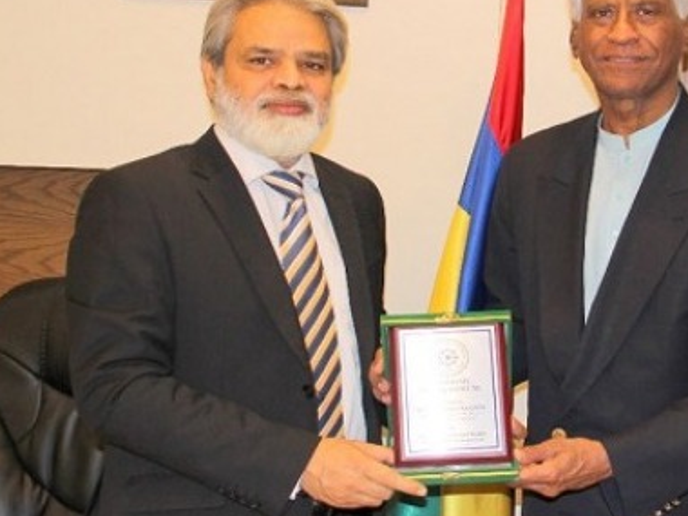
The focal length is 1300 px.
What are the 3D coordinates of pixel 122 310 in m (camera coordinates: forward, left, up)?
(2.08, 0.35, -0.08)

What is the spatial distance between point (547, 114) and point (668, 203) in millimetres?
1016

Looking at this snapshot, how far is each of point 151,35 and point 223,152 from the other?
1.16m

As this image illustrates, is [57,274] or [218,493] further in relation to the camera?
[57,274]

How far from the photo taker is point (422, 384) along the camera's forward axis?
6.75 feet

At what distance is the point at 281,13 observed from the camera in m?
2.31

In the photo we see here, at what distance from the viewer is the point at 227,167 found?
2.26 meters

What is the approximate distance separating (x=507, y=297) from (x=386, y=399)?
0.52 meters

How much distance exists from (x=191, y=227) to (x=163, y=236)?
0.05 meters

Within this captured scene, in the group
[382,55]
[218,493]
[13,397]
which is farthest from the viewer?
[382,55]

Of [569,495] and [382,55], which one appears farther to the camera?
[382,55]

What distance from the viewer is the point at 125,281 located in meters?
2.09

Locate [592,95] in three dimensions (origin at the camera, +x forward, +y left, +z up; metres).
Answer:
(3.27, -0.63, 0.41)

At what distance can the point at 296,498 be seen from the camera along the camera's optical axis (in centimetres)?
207

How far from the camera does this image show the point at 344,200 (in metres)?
2.42

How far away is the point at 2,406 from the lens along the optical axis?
2.44 m

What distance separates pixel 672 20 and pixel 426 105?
99 cm

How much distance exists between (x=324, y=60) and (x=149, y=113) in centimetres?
108

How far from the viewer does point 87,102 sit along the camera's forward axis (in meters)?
3.35

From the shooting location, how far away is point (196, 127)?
10.9 ft

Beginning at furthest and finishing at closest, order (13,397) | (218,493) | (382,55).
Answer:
(382,55) → (13,397) → (218,493)

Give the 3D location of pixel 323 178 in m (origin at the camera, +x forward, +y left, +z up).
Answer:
(2.44, 0.04, 0.15)

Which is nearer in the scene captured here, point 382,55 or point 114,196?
point 114,196
